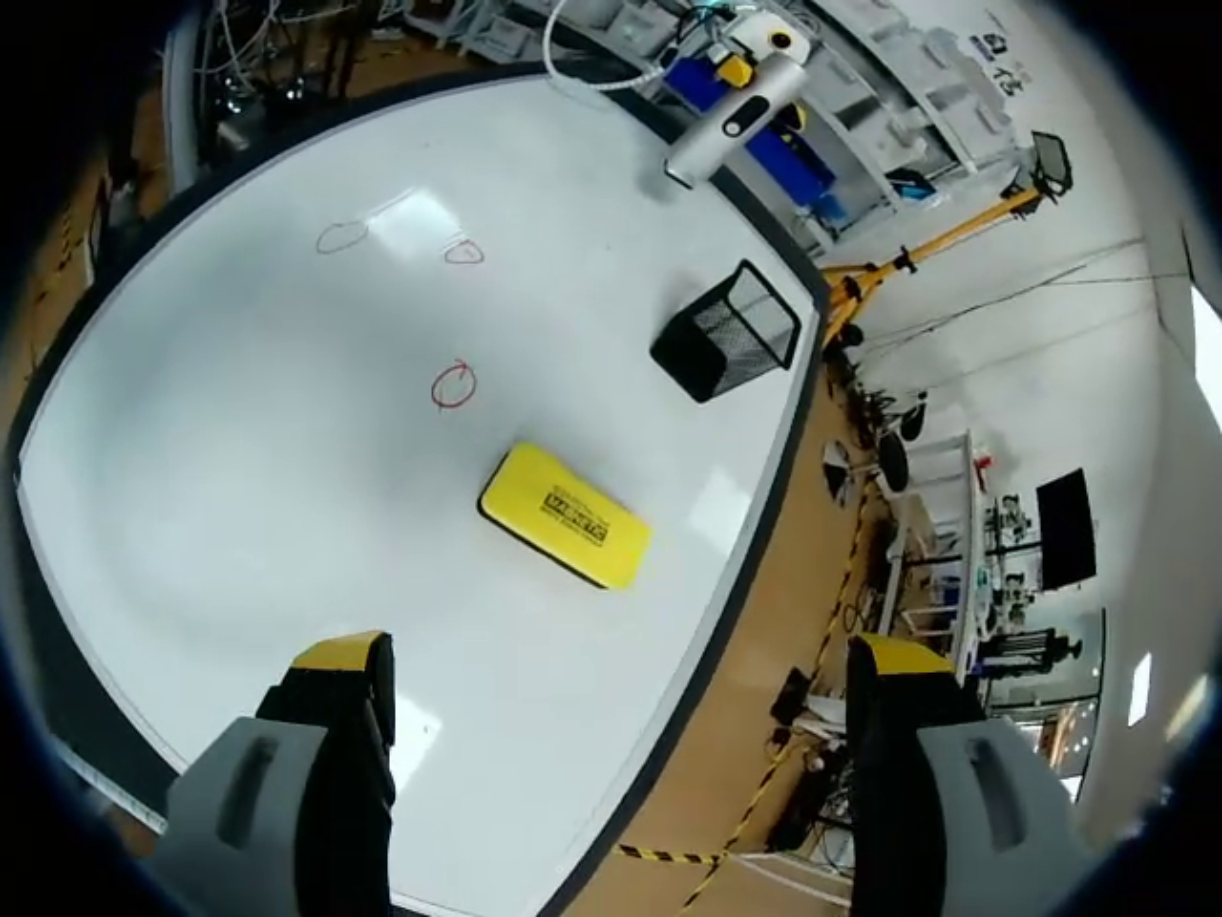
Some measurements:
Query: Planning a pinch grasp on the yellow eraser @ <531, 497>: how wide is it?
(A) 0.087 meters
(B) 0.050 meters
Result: (B) 0.050 meters
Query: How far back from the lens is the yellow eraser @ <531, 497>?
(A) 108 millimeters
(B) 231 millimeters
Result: (B) 231 millimeters
